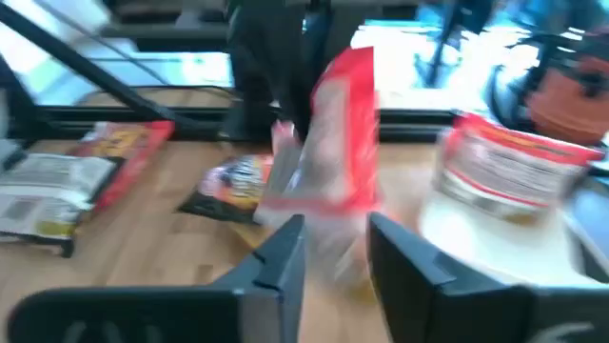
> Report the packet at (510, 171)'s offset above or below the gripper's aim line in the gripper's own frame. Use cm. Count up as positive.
-6.4
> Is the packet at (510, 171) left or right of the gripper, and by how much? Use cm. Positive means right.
+21.2
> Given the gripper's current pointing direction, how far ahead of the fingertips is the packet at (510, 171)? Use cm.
22.5
